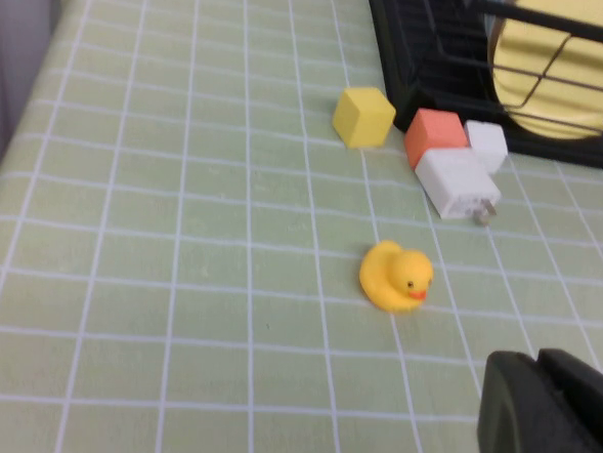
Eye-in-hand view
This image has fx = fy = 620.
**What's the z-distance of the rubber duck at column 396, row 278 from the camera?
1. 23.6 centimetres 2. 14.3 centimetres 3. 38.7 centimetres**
3.

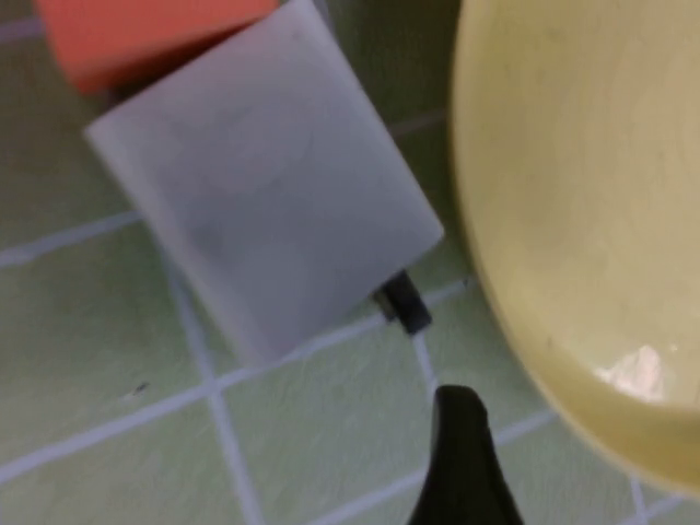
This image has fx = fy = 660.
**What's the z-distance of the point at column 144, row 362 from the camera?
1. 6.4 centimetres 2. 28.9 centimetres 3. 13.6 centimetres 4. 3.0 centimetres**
3.

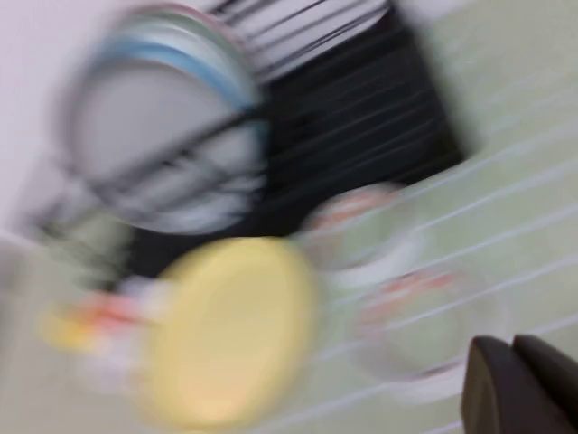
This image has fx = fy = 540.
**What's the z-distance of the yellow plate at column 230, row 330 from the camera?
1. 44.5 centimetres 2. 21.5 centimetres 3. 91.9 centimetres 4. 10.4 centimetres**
1.

